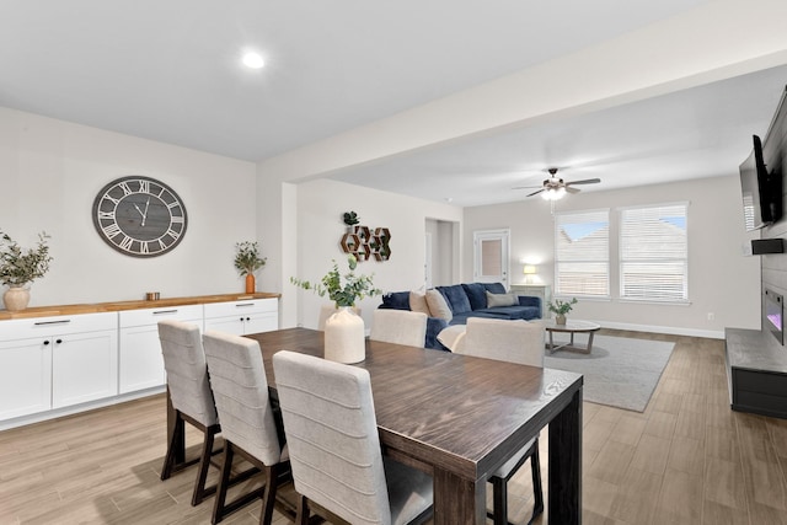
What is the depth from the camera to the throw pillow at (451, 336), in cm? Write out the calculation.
Edges: (465, 324), (450, 351)
Physical size parallel to the image plane: about 30.6 cm
Apparent size = sqrt((465 - 450)^2 + (351 - 324)^2) = 31 px
Focal length: about 390 px
Depth = focal length * physical size / apparent size = 390 * 30.6 / 31 = 385.0 cm
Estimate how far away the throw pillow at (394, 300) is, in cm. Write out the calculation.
Edges: (379, 306), (410, 306)
Physical size parallel to the image plane: about 39.7 cm
Apparent size = 410 - 379 = 31 px
Depth = focal length * physical size / apparent size = 390 * 39.7 / 31 = 499.5 cm
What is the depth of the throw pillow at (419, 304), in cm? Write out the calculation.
Edges: (409, 292), (429, 316)
Physical size parallel to the image plane: about 40.0 cm
Apparent size = sqrt((429 - 409)^2 + (316 - 292)^2) = 31 px
Depth = focal length * physical size / apparent size = 390 * 40.0 / 31 = 503.2 cm
